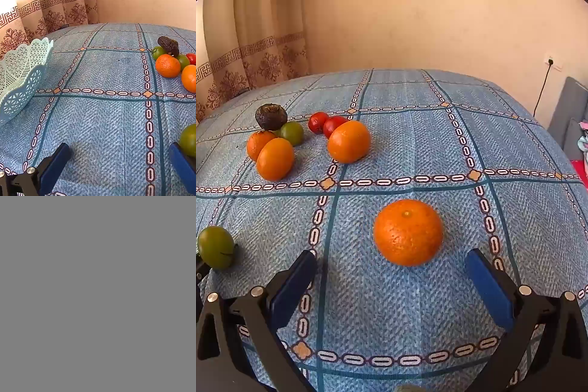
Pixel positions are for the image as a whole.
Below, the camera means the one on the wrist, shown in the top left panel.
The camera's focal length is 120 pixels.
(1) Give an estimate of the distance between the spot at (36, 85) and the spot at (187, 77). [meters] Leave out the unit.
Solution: 0.193
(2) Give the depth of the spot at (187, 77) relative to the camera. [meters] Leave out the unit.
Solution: 0.129
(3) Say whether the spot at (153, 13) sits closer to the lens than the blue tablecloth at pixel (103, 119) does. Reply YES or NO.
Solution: NO
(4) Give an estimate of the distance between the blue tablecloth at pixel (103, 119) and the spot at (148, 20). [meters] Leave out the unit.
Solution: 1.059
